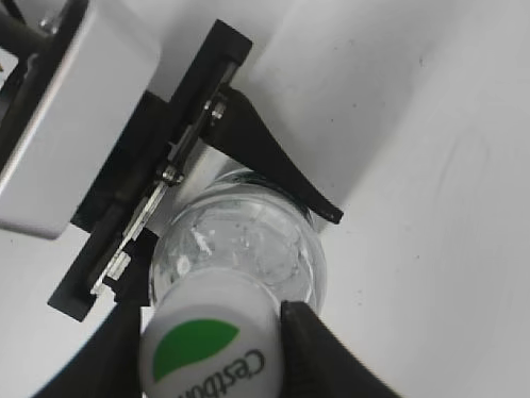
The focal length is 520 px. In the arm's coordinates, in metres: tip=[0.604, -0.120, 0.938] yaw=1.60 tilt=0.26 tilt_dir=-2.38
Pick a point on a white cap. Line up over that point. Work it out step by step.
White cap: at (210, 365)
Where the gripper would land: (212, 345)
Error right in the picture ≈ 0.002 m
Error up in the picture ≈ 0.003 m
Picture right, in the arm's axes = (cos(yaw), sin(yaw)) = (cos(1.60), sin(1.60)) = (-0.029, 1.000)
Picture up, in the arm's axes = (-sin(yaw), cos(yaw)) = (-1.000, -0.029)
Move = error right × picture right + error up × picture up = 0.002 × (-0.029, 1.000) + 0.003 × (-1.000, -0.029) = (-0.003, 0.002) m
Goal = tip + move = (0.604, -0.120) + (-0.003, 0.002) = (0.601, -0.118) m
Distance to move = √((-0.003)² + 0.002²) = 0.004 m
Lined up already (within 0.02 m)? 0.004 < 0.02, so yes
